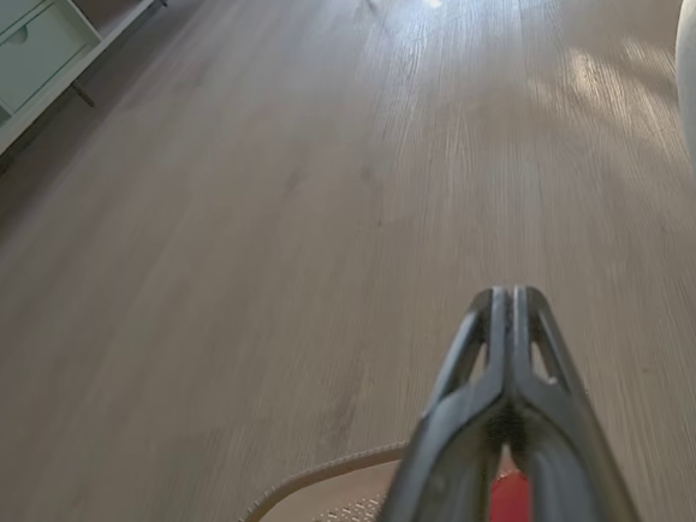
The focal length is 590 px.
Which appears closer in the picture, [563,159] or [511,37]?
[563,159]

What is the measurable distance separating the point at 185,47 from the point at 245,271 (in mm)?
1487

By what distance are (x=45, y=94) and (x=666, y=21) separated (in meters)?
1.67

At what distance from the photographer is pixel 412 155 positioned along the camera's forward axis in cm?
103.0

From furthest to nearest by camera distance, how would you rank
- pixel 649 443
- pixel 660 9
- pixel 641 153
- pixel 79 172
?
1. pixel 79 172
2. pixel 660 9
3. pixel 641 153
4. pixel 649 443

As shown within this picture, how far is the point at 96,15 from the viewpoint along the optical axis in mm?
2296

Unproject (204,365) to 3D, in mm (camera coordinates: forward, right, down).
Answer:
(928, -191, 144)

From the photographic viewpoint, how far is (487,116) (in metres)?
1.00

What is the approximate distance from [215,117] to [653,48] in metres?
1.11

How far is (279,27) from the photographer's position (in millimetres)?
1931

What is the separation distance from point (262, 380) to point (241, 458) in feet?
0.35

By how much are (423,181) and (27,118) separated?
4.239 ft

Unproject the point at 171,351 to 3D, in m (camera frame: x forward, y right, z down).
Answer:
(0.995, -0.252, 0.132)

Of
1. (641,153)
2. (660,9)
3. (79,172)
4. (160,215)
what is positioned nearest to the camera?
(641,153)

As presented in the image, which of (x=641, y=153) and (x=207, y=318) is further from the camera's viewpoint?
(x=207, y=318)

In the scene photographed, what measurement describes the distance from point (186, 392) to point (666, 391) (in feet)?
2.10

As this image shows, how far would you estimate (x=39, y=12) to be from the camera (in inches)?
74.35

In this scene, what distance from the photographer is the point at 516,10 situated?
48.40 inches

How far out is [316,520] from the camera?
18.54 inches

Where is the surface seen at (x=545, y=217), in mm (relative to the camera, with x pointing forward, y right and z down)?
(759, 261, -57)

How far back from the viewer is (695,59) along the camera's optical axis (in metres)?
0.40

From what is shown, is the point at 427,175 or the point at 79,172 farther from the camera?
the point at 79,172

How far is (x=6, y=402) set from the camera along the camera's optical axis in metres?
1.14
